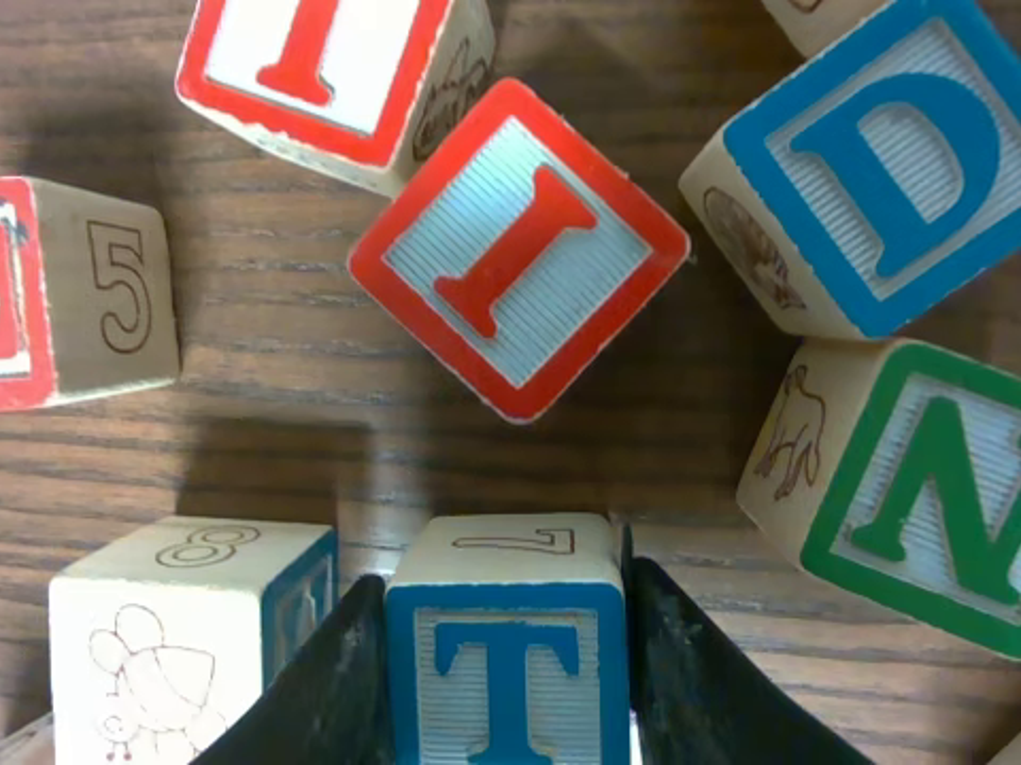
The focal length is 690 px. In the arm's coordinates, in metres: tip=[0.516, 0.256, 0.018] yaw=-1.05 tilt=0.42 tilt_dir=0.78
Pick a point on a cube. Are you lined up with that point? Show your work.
Cube: at (505, 598)
Where the gripper would land: (489, 632)
Offset right in the picture ~ 0.004 m
Offset up in the picture ~ 0.011 m
Picture right, in the arm's axes = (cos(yaw), sin(yaw)) = (cos(-1.05), sin(-1.05)) = (0.498, -0.867)
Picture up, in the arm's axes = (-sin(yaw), cos(yaw)) = (0.867, 0.498)
Move = offset right * picture right + offset up * picture up = 0.004 * (0.498, -0.867) + 0.011 * (0.867, 0.498) = (0.012, 0.002) m
Goal = tip + move = (0.516, 0.256) + (0.012, 0.002) = (0.528, 0.258) m
Length of the move = sqrt(0.012**2 + 0.002**2) = 0.012 m
Lined up (within 0.02 m)? 0.012 < 0.02, so yes
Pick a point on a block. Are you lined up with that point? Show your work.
Block: at (520, 253)
Where the gripper would land: (489, 632)
Offset right in the picture ~ 0.005 m
Offset up in the picture ~ 0.050 m
Picture right, in the arm's axes = (cos(yaw), sin(yaw)) = (cos(-1.05), sin(-1.05)) = (0.498, -0.867)
Picture up, in the arm's axes = (-sin(yaw), cos(yaw)) = (0.867, 0.498)
Move = offset right * picture right + offset up * picture up = 0.005 * (0.498, -0.867) + 0.050 * (0.867, 0.498) = (0.046, 0.021) m
Goal = tip + move = (0.516, 0.256) + (0.046, 0.021) = (0.562, 0.277) m
Length of the move = sqrt(0.046**2 + 0.021**2) = 0.051 m
Lined up (within 0.02 m)? 0.051 >= 0.02, so no
